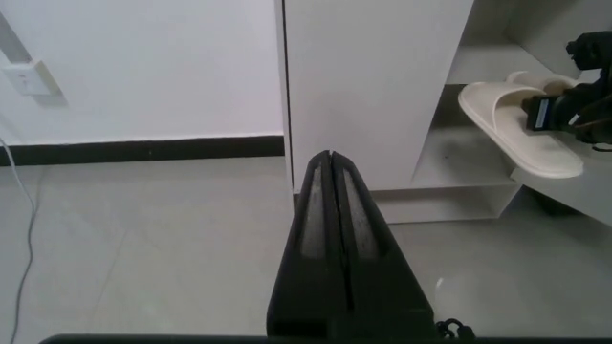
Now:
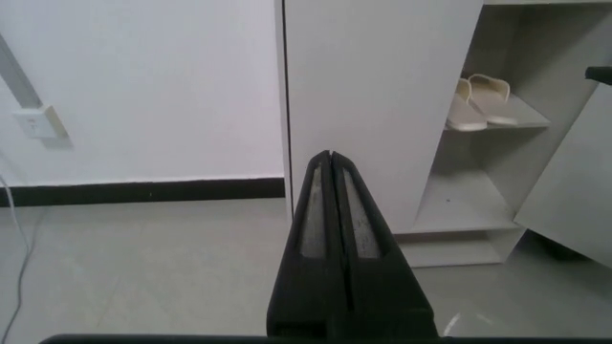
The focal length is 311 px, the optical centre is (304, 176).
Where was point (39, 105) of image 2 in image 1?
[29, 60]
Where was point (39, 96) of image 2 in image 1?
[28, 50]
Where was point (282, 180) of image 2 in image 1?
[282, 138]
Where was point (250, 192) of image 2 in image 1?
[249, 150]
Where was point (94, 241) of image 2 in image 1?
[97, 199]
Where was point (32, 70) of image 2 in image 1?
[17, 21]
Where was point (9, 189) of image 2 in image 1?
[7, 148]
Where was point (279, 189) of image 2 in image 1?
[279, 148]
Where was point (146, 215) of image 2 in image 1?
[147, 173]
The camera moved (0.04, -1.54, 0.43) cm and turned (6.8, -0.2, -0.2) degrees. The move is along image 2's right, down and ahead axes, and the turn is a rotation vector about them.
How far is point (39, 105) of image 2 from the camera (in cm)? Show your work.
Match in image 1: (29, 60)
Lens distortion: small
Without the rotation = (29, 60) rotated by (-6.8, 0.2, 0.2) degrees = (41, 100)
Parallax in y = 100 - 105 = -5 px, too small to triangulate
Depth ≈ 73.7 cm
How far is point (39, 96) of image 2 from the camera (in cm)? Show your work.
Match in image 1: (28, 50)
Lens distortion: small
Without the rotation = (28, 50) rotated by (-6.8, 0.2, 0.2) degrees = (41, 91)
Parallax in y = 91 - 96 = -5 px, too small to triangulate
Depth ≈ 72.9 cm
